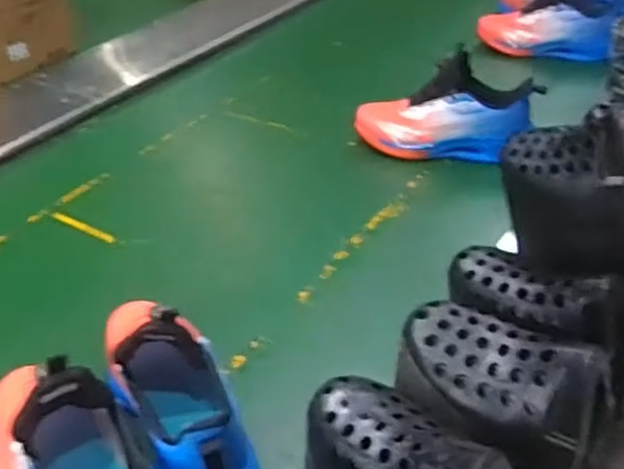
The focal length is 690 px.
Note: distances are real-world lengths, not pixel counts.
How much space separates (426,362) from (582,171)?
21.2cm

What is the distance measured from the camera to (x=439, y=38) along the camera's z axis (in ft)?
5.660

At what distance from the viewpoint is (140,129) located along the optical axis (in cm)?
122.3

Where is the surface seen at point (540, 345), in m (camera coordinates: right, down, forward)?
(0.164, 0.078, 0.499)

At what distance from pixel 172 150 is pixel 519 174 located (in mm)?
714

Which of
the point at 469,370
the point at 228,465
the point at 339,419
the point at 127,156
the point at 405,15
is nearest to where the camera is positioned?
the point at 339,419

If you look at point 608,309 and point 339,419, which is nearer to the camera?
point 339,419

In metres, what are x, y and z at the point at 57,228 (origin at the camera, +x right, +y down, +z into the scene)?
(-0.366, -0.011, 0.999)

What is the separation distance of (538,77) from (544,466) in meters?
1.084

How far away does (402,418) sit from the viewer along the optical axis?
466 mm

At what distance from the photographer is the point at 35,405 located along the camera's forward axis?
1.818 feet

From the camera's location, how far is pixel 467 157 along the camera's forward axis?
104.8 cm

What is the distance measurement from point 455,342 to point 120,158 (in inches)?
30.51

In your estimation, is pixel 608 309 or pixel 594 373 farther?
pixel 608 309

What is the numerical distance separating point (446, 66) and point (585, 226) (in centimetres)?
54.7

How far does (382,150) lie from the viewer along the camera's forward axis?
1.106 meters

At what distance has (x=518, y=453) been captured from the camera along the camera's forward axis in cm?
50.1

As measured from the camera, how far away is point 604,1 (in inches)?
54.40

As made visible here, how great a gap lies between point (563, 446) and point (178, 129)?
0.918 metres

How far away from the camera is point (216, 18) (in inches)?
74.68

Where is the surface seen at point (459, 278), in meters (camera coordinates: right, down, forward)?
(0.129, 0.037, 0.602)

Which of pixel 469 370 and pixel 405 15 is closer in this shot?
pixel 469 370

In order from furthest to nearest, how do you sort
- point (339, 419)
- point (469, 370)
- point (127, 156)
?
point (127, 156)
point (469, 370)
point (339, 419)
